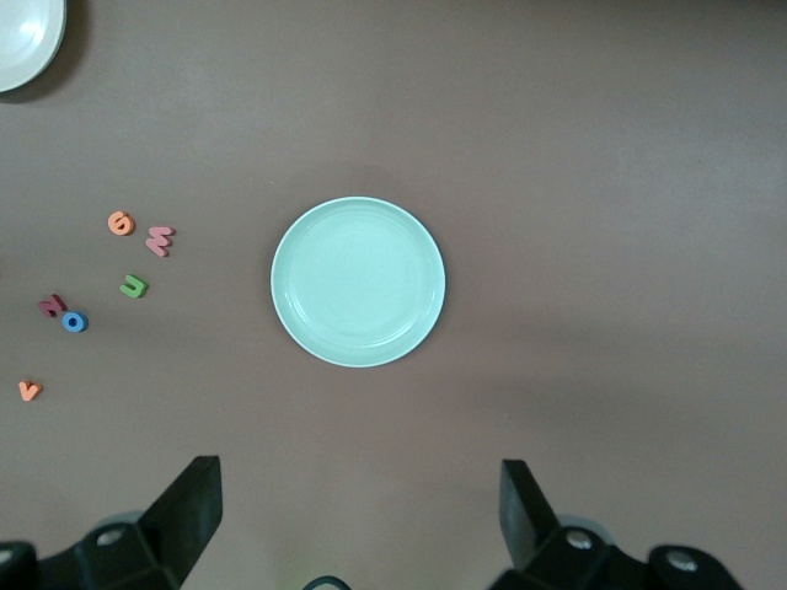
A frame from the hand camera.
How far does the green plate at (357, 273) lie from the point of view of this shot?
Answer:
The green plate at (357, 273) sits 56.2 centimetres from the camera.
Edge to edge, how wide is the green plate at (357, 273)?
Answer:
Width-wise, the green plate at (357, 273) comes in at 19.8 centimetres.
